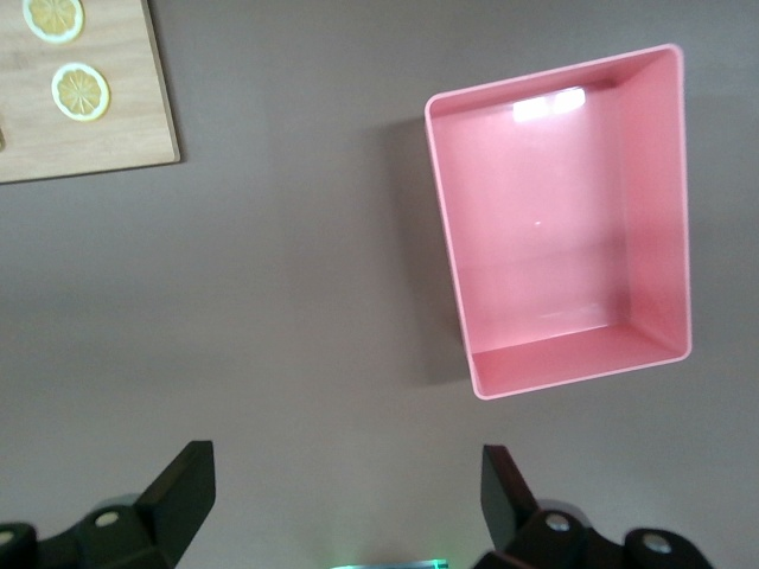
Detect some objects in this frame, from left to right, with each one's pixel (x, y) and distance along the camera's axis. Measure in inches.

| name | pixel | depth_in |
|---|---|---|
| lemon slice | [81, 93] | 19.4 |
| wooden cutting board | [116, 38] | 18.9 |
| pink plastic bin | [562, 192] | 21.5 |

